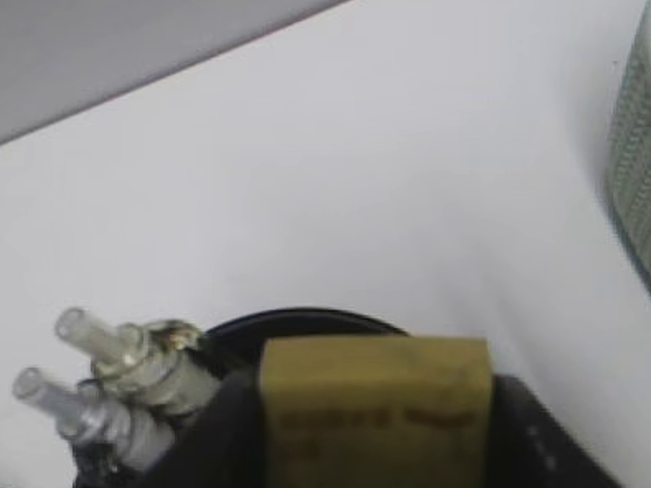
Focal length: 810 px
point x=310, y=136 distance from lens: 28.7 cm
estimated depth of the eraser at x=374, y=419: 10.9 cm
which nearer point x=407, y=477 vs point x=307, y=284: point x=407, y=477
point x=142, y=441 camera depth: 13.8 cm
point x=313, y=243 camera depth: 27.3 cm
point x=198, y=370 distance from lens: 14.6 cm
